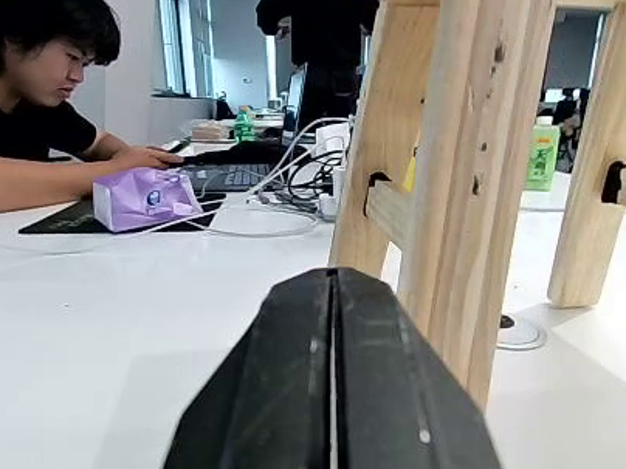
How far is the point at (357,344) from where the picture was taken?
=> 67 mm
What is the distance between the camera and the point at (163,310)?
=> 376 mm
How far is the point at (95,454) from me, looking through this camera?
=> 217 mm
